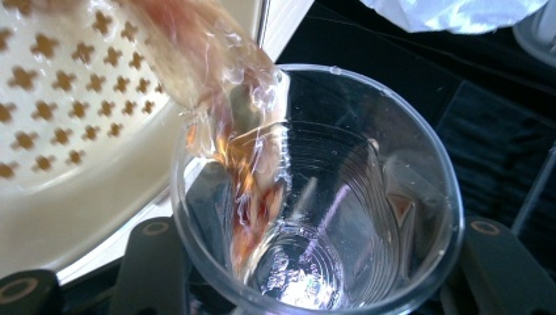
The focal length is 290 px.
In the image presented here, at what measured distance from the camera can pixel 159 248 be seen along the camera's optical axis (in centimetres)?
6.1

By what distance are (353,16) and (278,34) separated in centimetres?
120.4

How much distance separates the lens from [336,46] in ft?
4.844

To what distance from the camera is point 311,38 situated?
1.529m

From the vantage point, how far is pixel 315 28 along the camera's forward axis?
1.504 m

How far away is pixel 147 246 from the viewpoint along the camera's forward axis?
6.1cm

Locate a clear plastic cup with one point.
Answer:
(315,197)

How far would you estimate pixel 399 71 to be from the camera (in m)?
1.337

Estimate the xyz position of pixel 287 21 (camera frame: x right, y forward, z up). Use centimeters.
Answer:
(1.7, 46.5, 22.2)

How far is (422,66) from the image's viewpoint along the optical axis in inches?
48.92

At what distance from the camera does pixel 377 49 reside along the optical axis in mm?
1368

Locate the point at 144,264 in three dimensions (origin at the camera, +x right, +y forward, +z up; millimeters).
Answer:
(-26, 56, -21)

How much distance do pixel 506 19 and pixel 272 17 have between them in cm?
30.0
